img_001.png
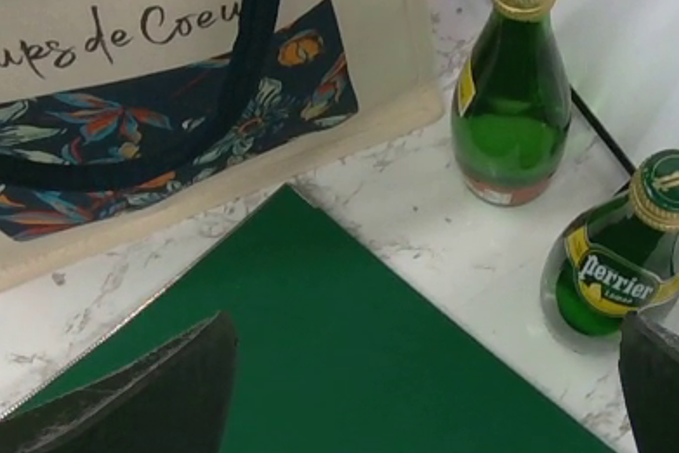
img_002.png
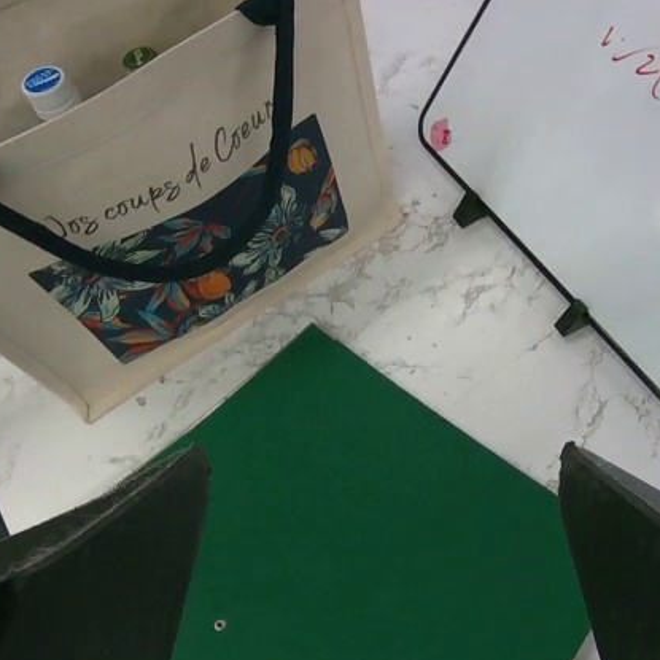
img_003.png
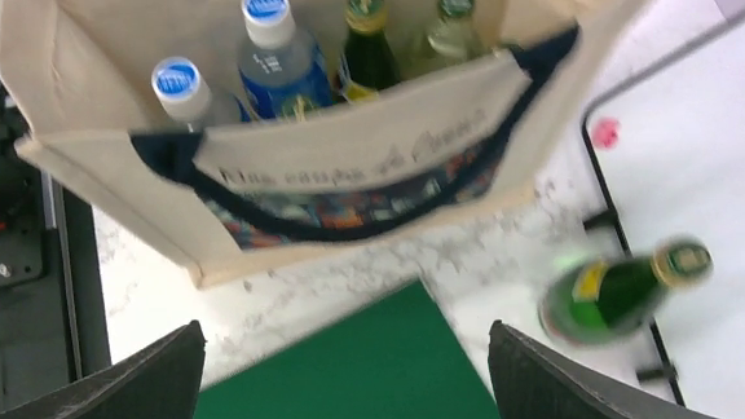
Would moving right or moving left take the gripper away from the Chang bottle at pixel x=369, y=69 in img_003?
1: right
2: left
2: left
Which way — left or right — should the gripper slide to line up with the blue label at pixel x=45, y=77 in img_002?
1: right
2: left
2: left
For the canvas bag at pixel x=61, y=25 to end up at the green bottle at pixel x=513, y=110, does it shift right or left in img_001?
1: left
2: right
2: right
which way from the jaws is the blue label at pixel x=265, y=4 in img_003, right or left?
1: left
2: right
1: left
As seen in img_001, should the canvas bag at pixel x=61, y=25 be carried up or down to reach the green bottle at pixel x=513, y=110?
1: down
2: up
1: down
